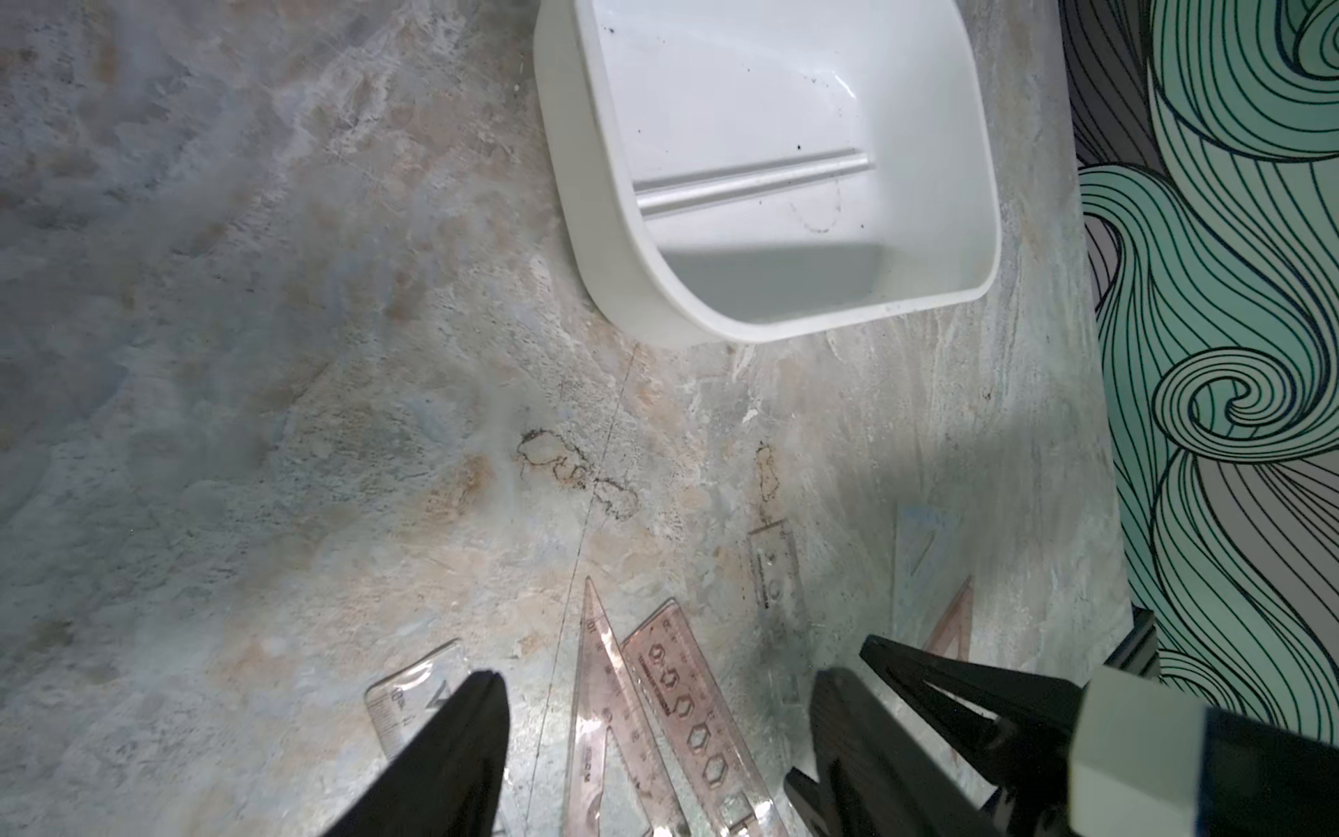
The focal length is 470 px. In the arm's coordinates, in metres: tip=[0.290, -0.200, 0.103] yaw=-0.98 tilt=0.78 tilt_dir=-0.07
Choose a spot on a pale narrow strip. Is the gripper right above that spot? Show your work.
Pale narrow strip: at (753, 181)
Where the gripper would land: (528, 599)
Offset right in the picture ≈ 0.110 m
Offset up in the picture ≈ 0.189 m
Picture right, in the arm's axes = (cos(yaw), sin(yaw)) = (cos(-0.98), sin(-0.98)) = (0.557, -0.830)
Picture up, in the arm's axes = (-sin(yaw), cos(yaw)) = (0.830, 0.557)
Move = offset right × picture right + offset up × picture up = 0.110 × (0.557, -0.830) + 0.189 × (0.830, 0.557) = (0.218, 0.014) m
New position = tip + move = (0.290, -0.200) + (0.218, 0.014) = (0.508, -0.186) m
Length of the move = √(0.218² + 0.014²) = 0.218 m
Lined up (within 0.02 m)? 0.218 ≥ 0.02, so no
